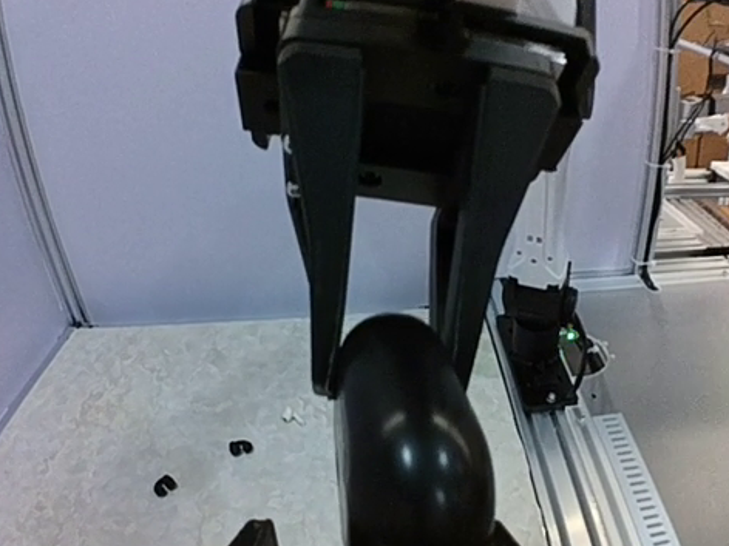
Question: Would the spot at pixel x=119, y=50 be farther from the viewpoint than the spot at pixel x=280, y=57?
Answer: Yep.

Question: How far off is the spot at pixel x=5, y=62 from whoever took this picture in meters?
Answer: Approx. 0.676 meters.

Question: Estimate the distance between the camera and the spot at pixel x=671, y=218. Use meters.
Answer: Approx. 1.010 meters.

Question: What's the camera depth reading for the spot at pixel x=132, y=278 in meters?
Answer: Approx. 0.871 meters.

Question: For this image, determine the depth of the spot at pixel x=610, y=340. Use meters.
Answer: Approx. 0.686 meters.

